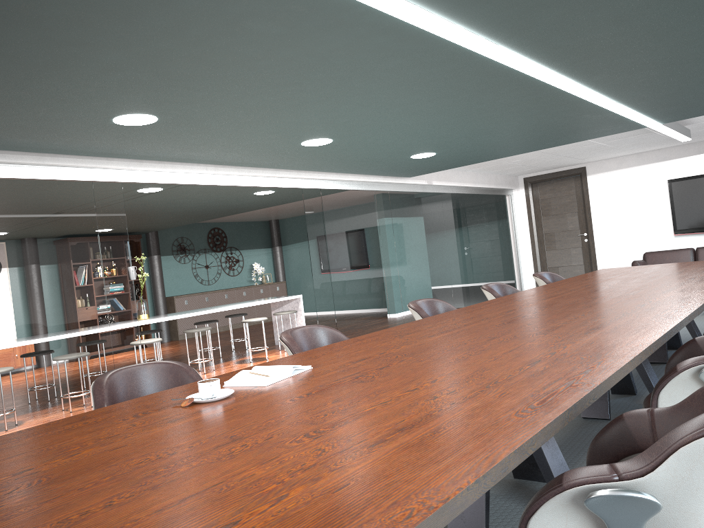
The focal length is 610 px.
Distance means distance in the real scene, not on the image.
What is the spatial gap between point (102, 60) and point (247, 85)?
763 millimetres

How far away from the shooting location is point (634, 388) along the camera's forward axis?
3.93 metres

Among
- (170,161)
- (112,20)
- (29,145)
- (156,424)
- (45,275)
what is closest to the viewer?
(156,424)

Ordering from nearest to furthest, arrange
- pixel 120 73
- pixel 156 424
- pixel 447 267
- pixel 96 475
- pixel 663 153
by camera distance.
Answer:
pixel 96 475, pixel 156 424, pixel 120 73, pixel 447 267, pixel 663 153

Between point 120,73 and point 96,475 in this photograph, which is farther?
point 120,73

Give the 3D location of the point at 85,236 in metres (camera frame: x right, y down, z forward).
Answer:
(-1.91, -0.20, 4.37)

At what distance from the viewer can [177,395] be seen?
198 centimetres

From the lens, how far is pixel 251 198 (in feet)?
25.7

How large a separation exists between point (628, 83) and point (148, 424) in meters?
3.76

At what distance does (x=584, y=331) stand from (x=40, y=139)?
129 inches

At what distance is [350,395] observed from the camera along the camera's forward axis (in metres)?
1.68

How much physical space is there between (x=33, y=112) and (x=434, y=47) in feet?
6.79

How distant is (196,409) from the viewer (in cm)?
173

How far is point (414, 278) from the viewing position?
304 inches

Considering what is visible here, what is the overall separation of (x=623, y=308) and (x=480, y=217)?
656cm

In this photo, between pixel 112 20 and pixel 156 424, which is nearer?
pixel 156 424

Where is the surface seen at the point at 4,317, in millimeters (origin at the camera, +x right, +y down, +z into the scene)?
(-2222, 341, 3898)

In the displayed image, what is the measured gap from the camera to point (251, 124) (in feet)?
13.0

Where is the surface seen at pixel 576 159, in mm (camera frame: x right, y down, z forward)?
(3315, -1548, 9004)

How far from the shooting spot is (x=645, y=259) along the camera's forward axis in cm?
851

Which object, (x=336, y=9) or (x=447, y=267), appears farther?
(x=447, y=267)

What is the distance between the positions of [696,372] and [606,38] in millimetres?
1876

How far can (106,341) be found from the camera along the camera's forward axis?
4422 millimetres
